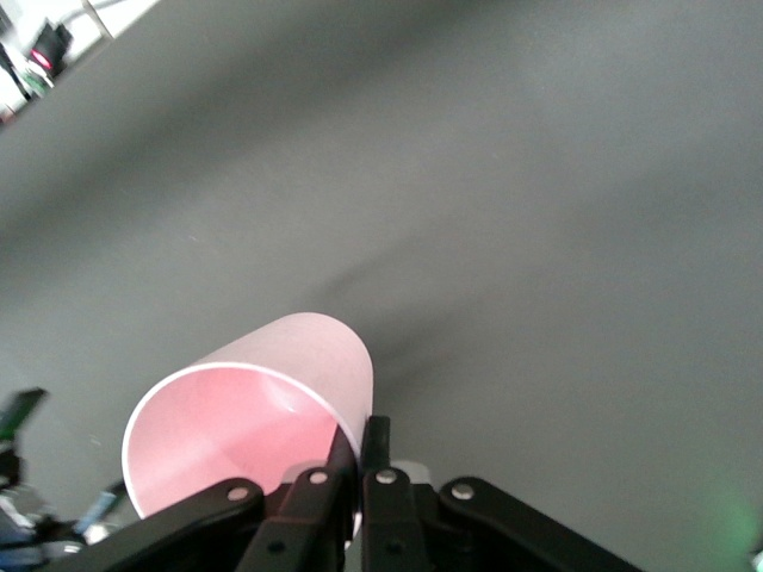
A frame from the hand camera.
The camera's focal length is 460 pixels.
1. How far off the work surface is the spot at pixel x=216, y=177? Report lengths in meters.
0.000 m
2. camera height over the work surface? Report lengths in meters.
0.545 m
